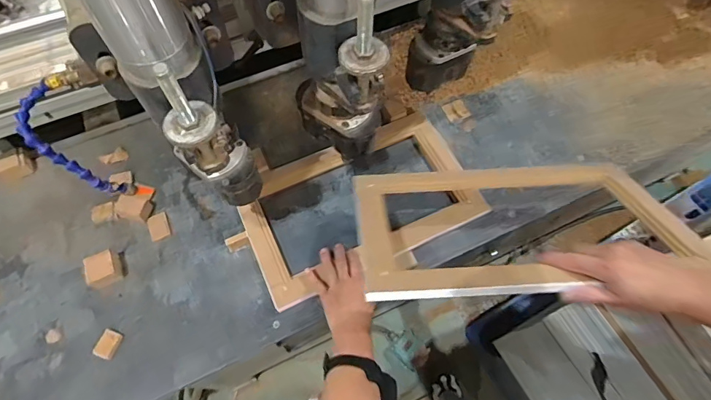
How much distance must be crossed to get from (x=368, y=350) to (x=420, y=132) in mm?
460

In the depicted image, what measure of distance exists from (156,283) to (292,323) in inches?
10.13

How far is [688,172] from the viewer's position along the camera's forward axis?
1884 mm

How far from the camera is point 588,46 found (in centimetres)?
105.3

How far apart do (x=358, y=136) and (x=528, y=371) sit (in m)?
0.875

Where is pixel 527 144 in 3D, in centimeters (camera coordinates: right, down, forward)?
(36.4, -11.9, 88.8)

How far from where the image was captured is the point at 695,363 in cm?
60.6

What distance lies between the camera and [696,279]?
43.6 centimetres

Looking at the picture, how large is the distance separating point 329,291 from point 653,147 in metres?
0.753

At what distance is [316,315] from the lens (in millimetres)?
700

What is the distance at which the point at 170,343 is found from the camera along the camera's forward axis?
2.282 feet

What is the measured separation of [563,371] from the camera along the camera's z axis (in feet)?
3.177

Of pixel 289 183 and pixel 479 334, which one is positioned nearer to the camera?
pixel 289 183

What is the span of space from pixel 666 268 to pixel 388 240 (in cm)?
30.4

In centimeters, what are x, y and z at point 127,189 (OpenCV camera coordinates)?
(-32.6, -1.6, 58.2)

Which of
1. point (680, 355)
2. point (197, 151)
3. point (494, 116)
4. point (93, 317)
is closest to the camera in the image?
point (197, 151)

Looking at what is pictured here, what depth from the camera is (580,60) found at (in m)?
1.061

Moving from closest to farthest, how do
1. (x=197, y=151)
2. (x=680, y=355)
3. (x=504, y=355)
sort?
(x=197, y=151), (x=680, y=355), (x=504, y=355)

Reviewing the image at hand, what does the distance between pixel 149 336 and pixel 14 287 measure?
0.874ft

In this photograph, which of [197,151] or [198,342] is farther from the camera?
[198,342]

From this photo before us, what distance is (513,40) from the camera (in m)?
1.015

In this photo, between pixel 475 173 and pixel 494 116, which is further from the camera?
pixel 494 116

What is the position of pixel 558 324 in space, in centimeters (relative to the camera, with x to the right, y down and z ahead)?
(42.8, 26.2, 90.8)
